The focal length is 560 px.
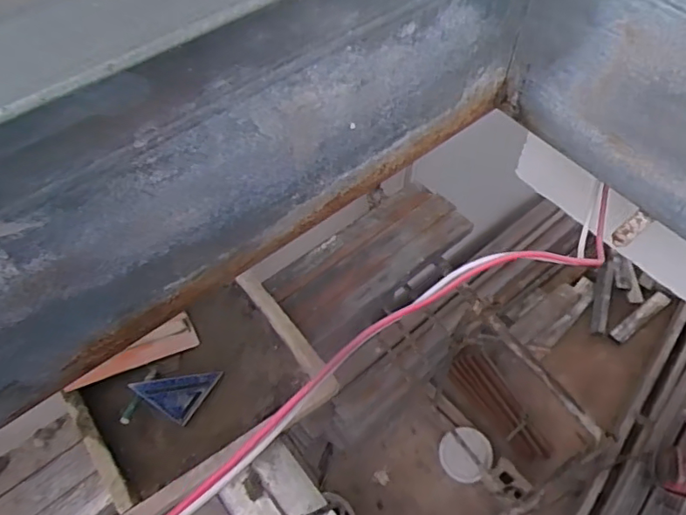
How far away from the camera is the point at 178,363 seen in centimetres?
168.1

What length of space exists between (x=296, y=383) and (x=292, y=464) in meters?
0.244

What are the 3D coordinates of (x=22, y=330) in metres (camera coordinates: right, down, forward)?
(-0.130, 0.029, 0.225)

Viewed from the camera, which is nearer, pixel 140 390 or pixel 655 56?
pixel 655 56

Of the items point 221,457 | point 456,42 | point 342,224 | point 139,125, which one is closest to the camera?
point 139,125

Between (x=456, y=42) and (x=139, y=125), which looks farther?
(x=456, y=42)

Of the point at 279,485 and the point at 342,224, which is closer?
the point at 279,485

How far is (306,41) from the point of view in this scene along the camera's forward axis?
0.735 ft

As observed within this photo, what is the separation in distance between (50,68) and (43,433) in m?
1.615

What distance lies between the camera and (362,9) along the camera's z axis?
23.0cm

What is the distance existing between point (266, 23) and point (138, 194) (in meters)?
0.081

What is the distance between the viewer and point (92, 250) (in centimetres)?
22.0

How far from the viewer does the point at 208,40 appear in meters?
0.189

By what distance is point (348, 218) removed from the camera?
2126 mm

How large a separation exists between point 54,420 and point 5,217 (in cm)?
163.2

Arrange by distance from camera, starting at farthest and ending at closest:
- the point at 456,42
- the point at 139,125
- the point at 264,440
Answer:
the point at 456,42 → the point at 264,440 → the point at 139,125

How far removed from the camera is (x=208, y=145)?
0.223m

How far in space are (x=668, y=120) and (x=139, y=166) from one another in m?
0.255

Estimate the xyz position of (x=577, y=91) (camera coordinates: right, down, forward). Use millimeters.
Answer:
(133, -94, 316)

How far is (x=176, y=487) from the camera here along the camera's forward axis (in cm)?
138.9

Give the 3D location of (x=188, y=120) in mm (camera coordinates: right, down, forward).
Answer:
(-58, -51, 208)

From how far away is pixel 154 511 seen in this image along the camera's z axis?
1.367 m

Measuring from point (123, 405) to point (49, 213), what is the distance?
1440 millimetres
